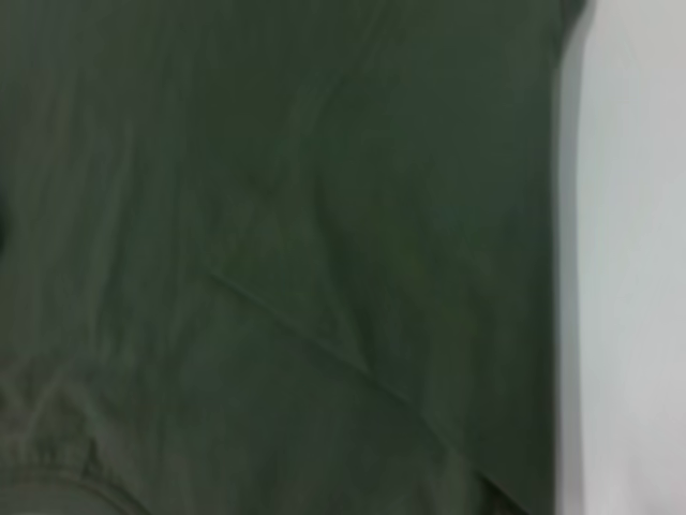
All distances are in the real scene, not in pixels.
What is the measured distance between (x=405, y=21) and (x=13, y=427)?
0.318 metres

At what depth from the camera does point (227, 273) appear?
0.329 meters

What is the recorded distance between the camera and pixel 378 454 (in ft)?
0.874

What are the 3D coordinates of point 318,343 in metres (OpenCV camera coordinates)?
(-0.014, 0.038, 0.292)

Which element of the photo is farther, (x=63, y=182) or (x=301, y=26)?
(x=63, y=182)

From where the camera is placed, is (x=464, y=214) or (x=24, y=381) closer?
(x=464, y=214)

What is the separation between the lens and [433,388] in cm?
26.1

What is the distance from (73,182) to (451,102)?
0.843ft

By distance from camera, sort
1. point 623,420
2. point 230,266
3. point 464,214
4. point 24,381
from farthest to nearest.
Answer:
point 24,381
point 230,266
point 464,214
point 623,420

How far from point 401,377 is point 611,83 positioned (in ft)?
0.467

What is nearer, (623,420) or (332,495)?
(623,420)

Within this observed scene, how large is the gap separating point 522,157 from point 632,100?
0.044 meters

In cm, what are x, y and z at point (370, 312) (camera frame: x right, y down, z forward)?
(0.9, 2.3, 28.2)

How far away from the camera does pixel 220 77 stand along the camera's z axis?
36.7cm

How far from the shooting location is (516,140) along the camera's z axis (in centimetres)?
26.6

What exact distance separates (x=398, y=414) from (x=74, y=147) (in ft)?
0.943

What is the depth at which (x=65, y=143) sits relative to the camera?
430 millimetres

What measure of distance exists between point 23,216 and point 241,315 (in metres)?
0.208

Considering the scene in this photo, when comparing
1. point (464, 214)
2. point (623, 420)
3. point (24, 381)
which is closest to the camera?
point (623, 420)

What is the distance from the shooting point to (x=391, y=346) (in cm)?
27.4

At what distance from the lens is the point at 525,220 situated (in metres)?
0.257

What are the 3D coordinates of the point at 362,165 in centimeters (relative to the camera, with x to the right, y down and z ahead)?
(0.6, -4.3, 30.1)

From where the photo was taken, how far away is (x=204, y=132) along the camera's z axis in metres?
0.364
